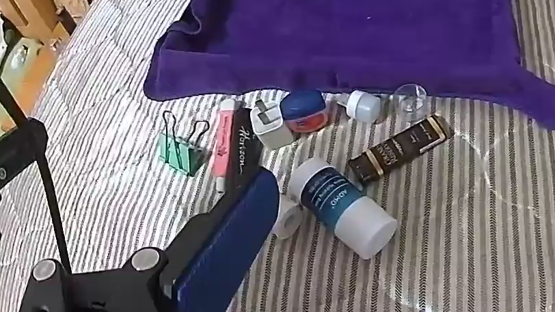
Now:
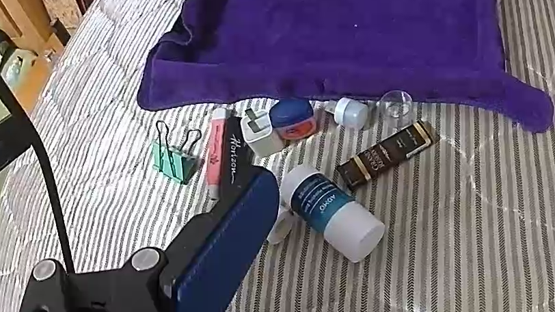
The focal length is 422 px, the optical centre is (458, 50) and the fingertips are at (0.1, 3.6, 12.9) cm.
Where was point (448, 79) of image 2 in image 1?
[463, 74]
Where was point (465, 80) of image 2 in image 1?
[480, 75]
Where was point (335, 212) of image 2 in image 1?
[346, 207]
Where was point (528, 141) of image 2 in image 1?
[543, 138]
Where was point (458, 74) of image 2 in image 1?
[473, 69]
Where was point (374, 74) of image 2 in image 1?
[387, 67]
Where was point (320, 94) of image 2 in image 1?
[332, 87]
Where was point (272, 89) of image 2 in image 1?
[282, 81]
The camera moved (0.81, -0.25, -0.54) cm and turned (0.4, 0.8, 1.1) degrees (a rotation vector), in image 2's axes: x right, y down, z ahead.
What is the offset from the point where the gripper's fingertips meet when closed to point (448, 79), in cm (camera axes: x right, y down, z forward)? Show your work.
Same point in image 1: (463, 74)
Lens distortion: small
Without the rotation = (463, 74) rotated by (-0.4, -0.8, -1.1) degrees = (458, 77)
Shift in x = 458 − 448 = 10 px
Pixels from centre = 458 − 458 = 0 px
Depth = (focal length × move right − pixels from centre × move ahead) ÷ shift = (422 × 0.81 − 0 × (-0.54)) ÷ 10 = (341.82 − 0) ÷ 10 = 341.82 ÷ 10 = 34.2 cm
Right of the camera = (x − centre x) × depth ÷ focal length = (448 − 458) × 34.2 ÷ 422 = -0.8 cm
Down from the camera = (y − centre y) × depth ÷ focal length = (79 − 50) × 34.2 ÷ 422 = 2.4 cm
Offset = (right, down, depth) − fingertips = (-0.8, 2.4, 34.2) − (0.1, 3.6, 12.9) = (-0.9, -1.2, 21.3) cm
Between the fingers? no
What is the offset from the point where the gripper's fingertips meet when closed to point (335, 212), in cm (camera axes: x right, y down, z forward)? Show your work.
Same point in image 1: (346, 207)
Lens distortion: too large to triangulate
Depth by eye ≈ 25.8 cm
Right of the camera ≈ -8.2 cm
Down from the camera ≈ 10.8 cm
Offset = (right, down, depth) − fingertips = (-8.2, 10.8, 25.8) − (0.1, 3.6, 12.9) = (-8.3, 7.2, 12.9) cm
Between the fingers? no
